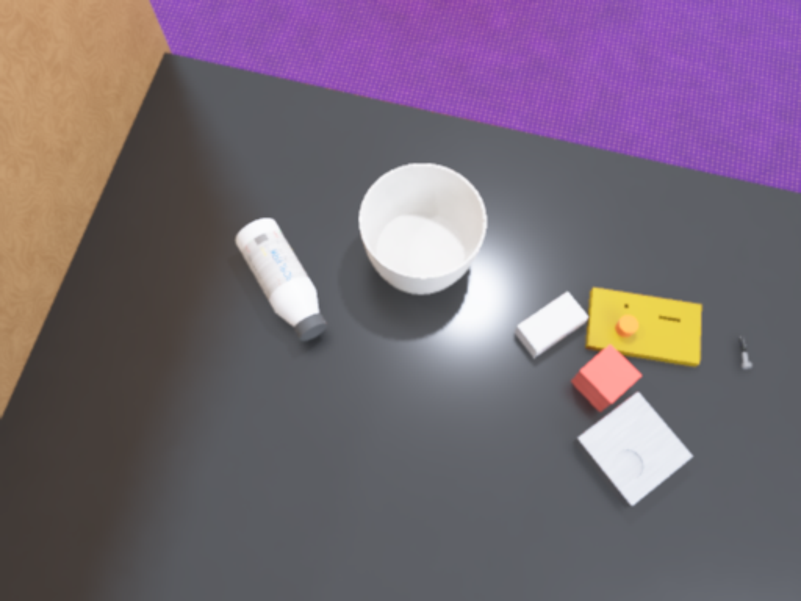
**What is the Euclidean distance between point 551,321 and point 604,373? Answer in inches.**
~2.9 inches.

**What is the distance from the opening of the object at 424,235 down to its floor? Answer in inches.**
~3.0 inches.

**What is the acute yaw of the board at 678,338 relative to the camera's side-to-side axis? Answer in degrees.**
~10°.

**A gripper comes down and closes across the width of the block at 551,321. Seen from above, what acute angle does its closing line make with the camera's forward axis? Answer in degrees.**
~34°.

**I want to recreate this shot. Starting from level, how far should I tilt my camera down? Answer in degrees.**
~70°.

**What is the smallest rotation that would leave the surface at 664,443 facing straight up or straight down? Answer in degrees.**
~0°.

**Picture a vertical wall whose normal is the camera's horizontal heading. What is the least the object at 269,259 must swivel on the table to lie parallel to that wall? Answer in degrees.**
~59°.

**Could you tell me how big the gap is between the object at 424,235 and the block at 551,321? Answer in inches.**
~2.9 inches.

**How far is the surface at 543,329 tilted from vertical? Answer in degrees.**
~90°.

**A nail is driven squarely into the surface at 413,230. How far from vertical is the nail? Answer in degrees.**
~0°.

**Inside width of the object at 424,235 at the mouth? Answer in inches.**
~4.7 inches.

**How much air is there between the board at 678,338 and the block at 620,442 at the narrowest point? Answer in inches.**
~1.6 inches.

